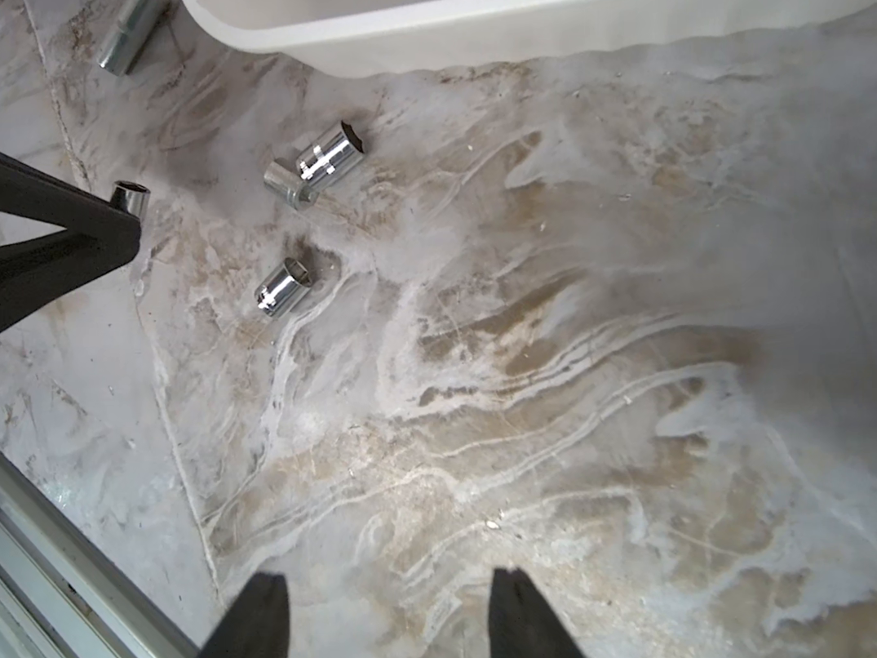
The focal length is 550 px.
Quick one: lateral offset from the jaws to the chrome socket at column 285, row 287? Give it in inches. That's 1.8 inches left.
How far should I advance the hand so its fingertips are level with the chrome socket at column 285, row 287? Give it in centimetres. 14.5 centimetres along the approach axis.
